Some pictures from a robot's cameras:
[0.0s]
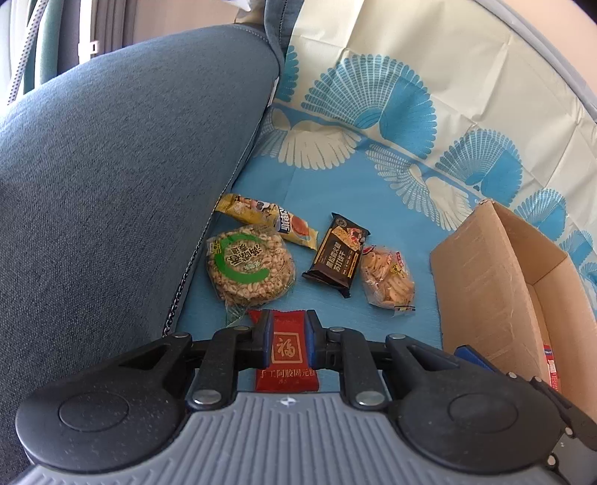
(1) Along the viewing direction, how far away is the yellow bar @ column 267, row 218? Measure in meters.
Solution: About 0.292 metres
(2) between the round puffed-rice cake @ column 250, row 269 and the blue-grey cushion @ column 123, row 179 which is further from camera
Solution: The round puffed-rice cake
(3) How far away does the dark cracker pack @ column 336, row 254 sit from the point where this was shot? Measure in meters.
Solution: About 0.299 metres
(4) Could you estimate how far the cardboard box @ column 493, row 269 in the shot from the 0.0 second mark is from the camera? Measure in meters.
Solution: About 0.240 metres
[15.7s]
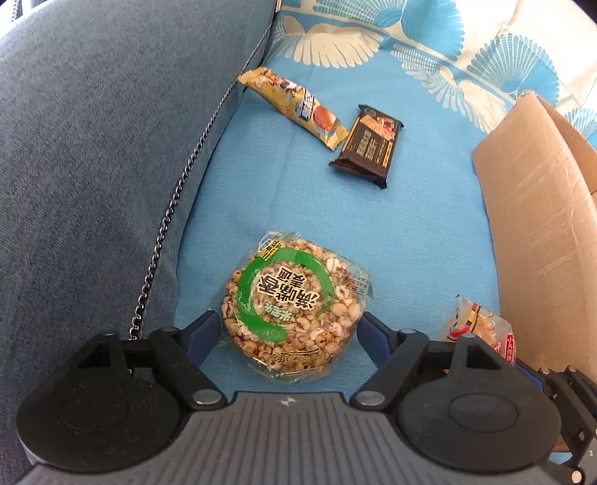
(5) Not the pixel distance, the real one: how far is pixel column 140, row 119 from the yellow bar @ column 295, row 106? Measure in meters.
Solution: About 0.173 metres
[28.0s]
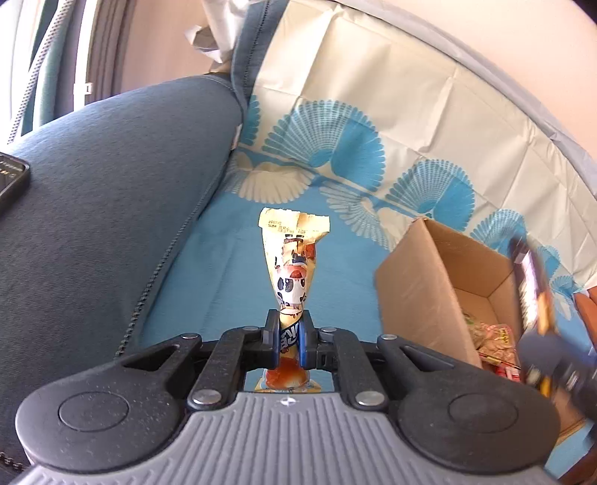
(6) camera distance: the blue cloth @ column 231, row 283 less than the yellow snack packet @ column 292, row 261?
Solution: No
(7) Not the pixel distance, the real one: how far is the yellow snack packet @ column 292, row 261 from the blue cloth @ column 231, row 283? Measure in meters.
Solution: About 0.210 metres
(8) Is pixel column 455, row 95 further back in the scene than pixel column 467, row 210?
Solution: No
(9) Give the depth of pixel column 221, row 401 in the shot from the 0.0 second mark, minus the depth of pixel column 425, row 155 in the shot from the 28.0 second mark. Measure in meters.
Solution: -0.495 metres
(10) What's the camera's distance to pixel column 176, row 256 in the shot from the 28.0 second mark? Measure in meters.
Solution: About 0.344 metres
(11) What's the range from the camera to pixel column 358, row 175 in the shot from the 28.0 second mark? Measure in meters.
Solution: About 0.575 metres
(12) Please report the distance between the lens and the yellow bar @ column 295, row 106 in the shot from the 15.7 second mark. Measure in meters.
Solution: About 0.238 metres
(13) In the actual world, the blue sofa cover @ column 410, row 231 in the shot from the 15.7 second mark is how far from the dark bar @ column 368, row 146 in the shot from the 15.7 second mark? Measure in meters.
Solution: About 0.087 metres
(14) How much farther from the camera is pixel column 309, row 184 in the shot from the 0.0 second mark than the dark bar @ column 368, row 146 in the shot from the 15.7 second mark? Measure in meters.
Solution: 0.152 metres
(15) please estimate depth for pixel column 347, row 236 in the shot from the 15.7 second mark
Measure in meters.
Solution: About 0.213 metres
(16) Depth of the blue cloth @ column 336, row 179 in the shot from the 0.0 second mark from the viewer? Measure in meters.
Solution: About 0.413 metres
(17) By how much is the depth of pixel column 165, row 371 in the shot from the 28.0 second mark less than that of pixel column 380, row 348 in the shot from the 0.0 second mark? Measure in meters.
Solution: 0.023 metres
